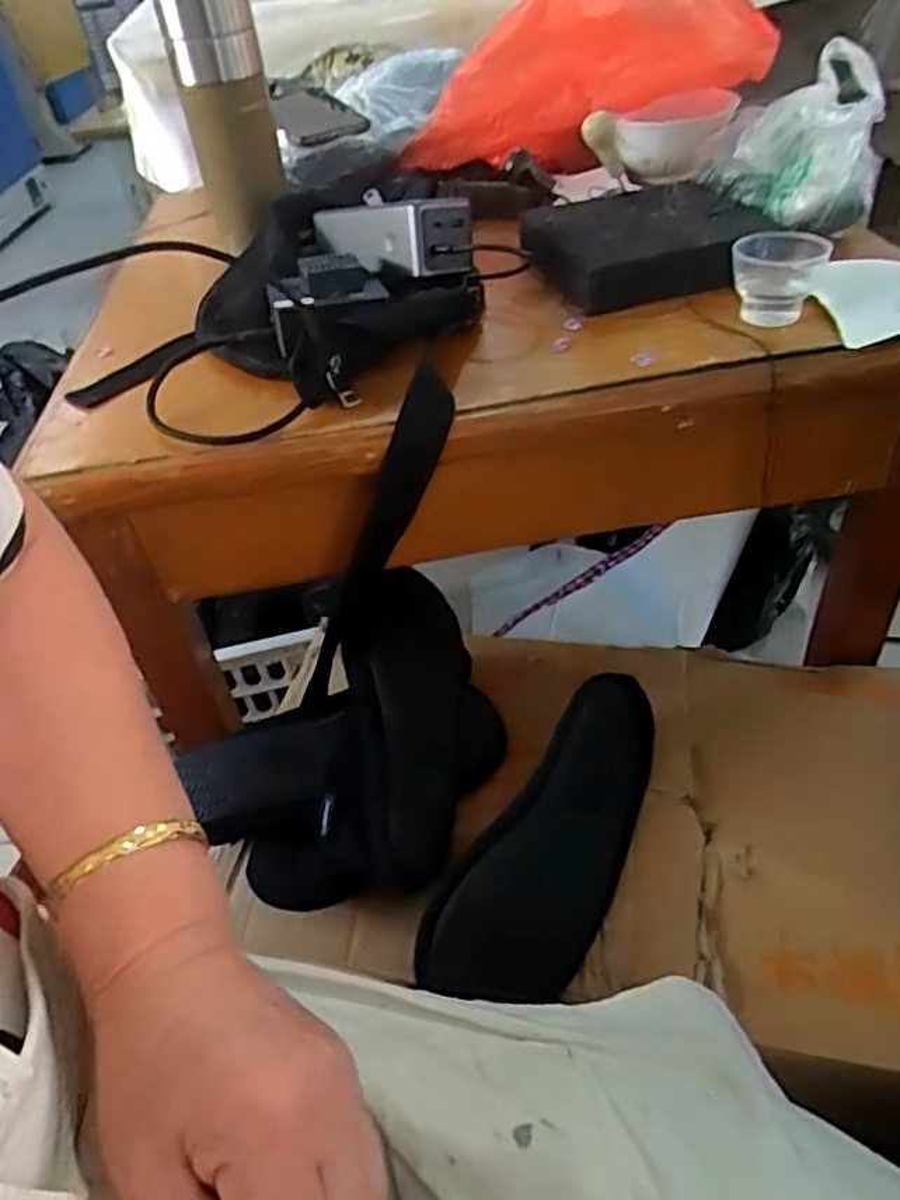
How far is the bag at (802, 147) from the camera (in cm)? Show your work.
Endpoints: (858, 44), (744, 207)
True size: about 14.3 cm
Size in pixels = sqrt((858 - 744)^2 + (207 - 44)^2) = 199 px
Focal length: about 780 px
Depth = focal length * true size / size in pixels = 780 * 14.3 / 199 = 56.1 cm
